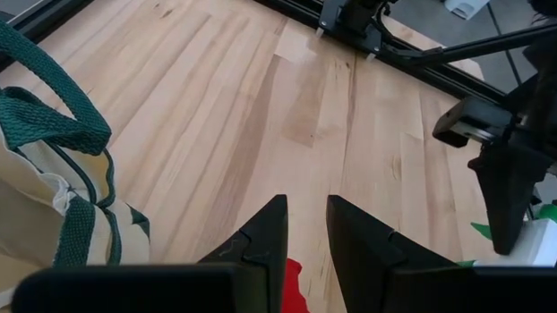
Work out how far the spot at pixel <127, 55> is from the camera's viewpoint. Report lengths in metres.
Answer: Approx. 0.364 m
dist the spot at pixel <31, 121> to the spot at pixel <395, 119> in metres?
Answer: Approx. 0.471 m
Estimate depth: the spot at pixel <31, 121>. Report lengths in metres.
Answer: Approx. 0.104 m
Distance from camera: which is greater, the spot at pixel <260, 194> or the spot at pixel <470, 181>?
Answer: The spot at pixel <470, 181>
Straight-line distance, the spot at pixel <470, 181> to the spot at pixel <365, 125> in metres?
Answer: Approx. 0.197 m
